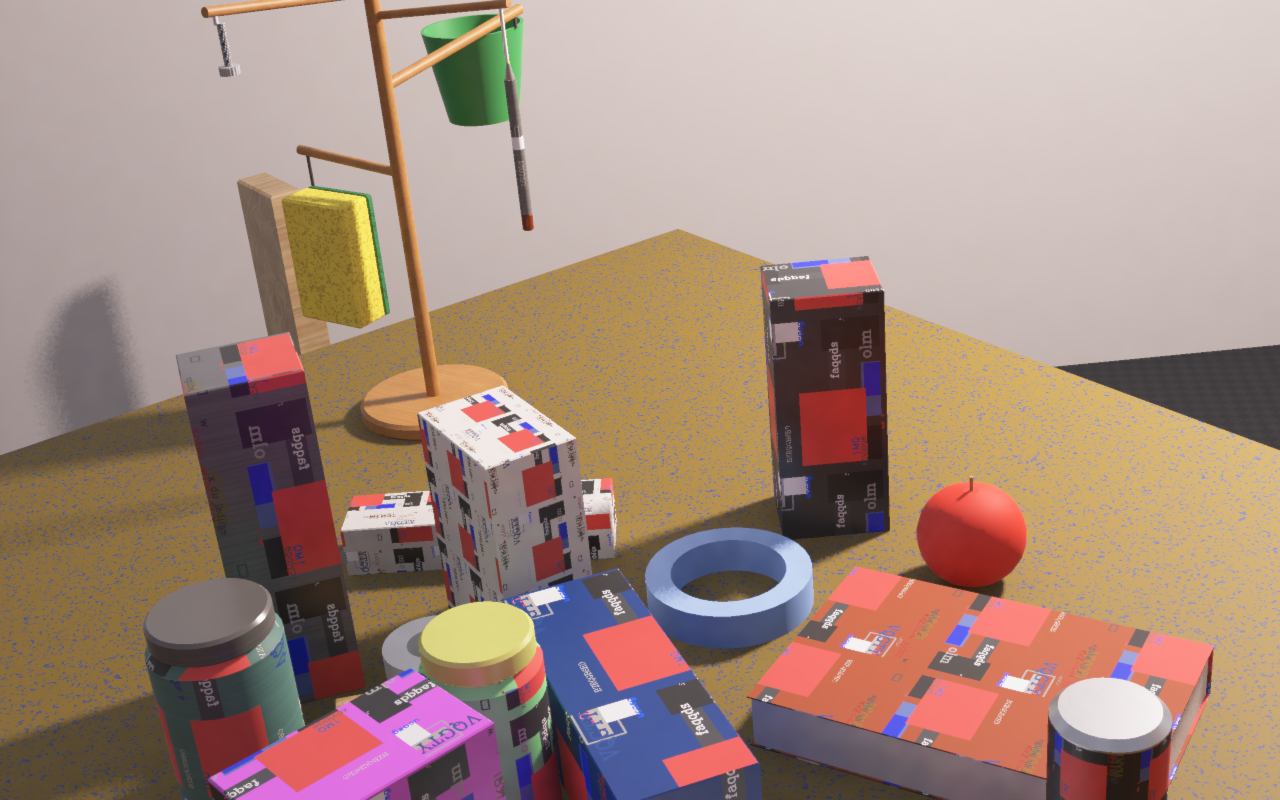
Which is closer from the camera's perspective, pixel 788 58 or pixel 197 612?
pixel 197 612

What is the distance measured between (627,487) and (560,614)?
0.948 ft

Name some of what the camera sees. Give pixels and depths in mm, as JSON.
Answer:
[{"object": "pen", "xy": [518, 148], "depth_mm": 1206}, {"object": "sponge", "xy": [336, 255], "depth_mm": 1313}]

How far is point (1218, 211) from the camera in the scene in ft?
10.81

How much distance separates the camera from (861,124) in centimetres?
318.6

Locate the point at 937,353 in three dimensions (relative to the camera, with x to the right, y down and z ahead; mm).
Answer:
(255, -40, 1390)

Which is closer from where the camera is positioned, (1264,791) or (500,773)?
(500,773)

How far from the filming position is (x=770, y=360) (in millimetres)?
1097

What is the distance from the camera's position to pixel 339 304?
1.33 meters

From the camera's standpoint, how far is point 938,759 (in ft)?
2.84

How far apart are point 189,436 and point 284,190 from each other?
135.0 cm

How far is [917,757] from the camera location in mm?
872

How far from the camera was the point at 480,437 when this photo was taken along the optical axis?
0.98 meters

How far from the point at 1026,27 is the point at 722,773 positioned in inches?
101.75

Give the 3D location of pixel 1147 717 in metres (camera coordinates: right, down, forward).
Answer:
(0.222, 0.139, 0.710)

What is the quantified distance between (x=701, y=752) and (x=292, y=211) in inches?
26.81

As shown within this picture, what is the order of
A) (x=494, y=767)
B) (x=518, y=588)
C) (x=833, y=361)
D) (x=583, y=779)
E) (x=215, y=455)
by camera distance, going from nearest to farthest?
(x=494, y=767) → (x=583, y=779) → (x=215, y=455) → (x=518, y=588) → (x=833, y=361)

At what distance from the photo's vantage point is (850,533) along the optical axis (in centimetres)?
113.1
